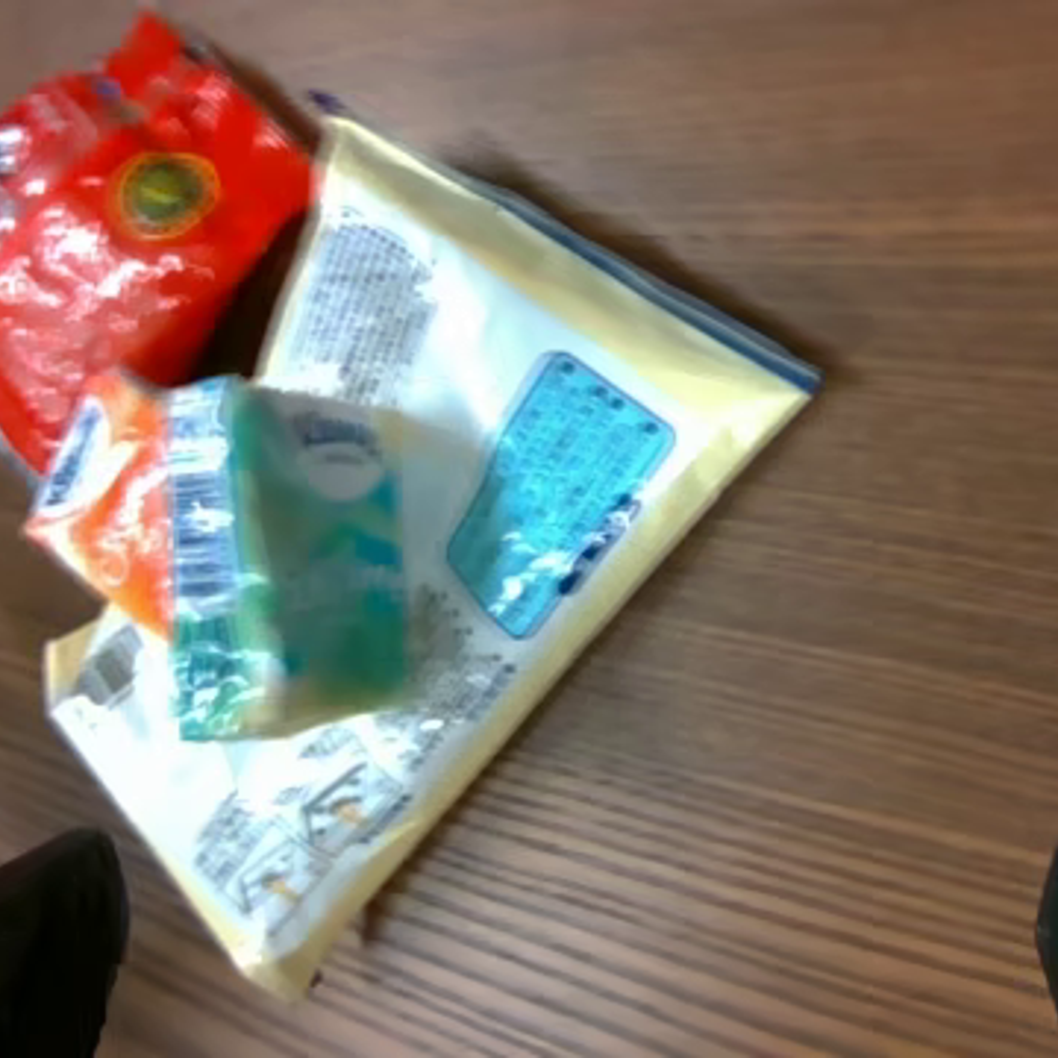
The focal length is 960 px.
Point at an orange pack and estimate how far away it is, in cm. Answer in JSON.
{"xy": [98, 524], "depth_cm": 24.8}
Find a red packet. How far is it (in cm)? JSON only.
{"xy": [130, 186], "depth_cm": 26.3}
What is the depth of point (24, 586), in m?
0.354
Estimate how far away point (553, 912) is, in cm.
25.1
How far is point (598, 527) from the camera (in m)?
0.212
